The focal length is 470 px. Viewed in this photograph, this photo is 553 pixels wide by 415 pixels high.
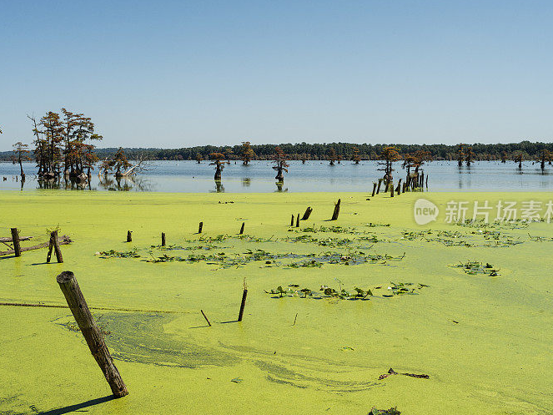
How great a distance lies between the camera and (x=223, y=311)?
24.0 ft

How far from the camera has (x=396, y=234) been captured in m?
15.6

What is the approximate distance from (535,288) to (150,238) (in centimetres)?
1034

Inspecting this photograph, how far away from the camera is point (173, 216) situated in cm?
2057

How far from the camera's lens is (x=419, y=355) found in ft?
18.8

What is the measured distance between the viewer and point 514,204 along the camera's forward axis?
26.2 m

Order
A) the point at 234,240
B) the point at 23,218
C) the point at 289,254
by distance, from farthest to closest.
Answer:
the point at 23,218 > the point at 234,240 > the point at 289,254

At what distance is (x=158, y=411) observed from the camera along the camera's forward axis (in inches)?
171

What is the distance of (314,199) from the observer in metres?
31.9

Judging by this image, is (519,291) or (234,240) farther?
(234,240)

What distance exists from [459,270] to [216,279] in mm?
5169

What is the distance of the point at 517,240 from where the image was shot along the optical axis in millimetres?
14191

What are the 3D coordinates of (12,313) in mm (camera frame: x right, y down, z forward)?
(-3981, 1600, 7054)

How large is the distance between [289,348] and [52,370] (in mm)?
2722

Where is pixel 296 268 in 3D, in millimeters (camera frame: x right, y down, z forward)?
(431, 1322, 10284)

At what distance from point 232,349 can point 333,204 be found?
21727 mm

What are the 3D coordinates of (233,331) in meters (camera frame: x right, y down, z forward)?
(-0.59, 1.69, 6.45)

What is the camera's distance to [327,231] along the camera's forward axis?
1606 centimetres

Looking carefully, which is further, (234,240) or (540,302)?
(234,240)

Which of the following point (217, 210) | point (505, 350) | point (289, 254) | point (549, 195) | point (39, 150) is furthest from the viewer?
point (39, 150)

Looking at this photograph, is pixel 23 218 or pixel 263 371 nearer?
pixel 263 371

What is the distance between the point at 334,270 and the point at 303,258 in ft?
5.10

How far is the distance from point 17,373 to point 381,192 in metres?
37.6
